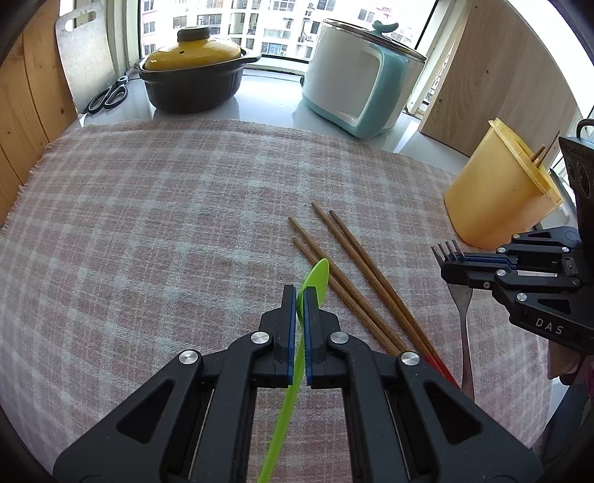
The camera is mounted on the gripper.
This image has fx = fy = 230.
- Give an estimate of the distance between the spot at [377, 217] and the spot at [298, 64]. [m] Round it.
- roughly 0.39 m
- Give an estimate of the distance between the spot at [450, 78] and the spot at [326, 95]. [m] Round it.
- roughly 0.27 m
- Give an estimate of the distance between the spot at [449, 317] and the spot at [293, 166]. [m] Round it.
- roughly 0.23 m
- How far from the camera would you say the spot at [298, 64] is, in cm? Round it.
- About 39 cm from the camera.
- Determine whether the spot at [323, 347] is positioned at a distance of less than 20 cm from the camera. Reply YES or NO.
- YES
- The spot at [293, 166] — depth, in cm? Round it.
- That's 24 cm.
